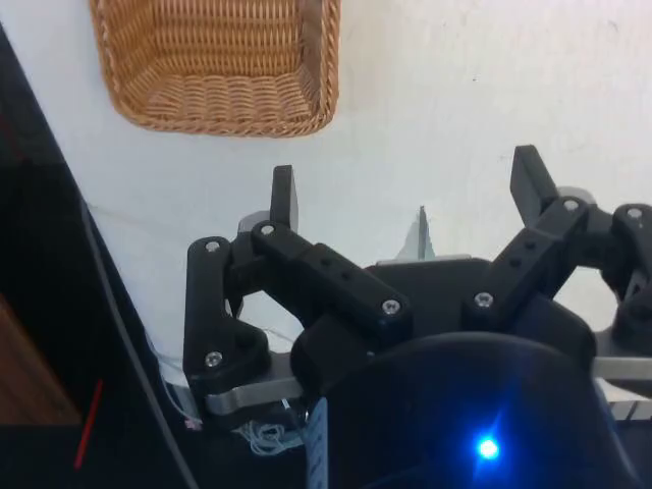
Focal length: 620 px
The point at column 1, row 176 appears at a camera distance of 131.2cm.
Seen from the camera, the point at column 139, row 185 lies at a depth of 68.6cm.
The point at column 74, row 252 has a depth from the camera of 125.5cm.
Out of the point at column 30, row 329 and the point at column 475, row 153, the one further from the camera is the point at column 30, row 329.
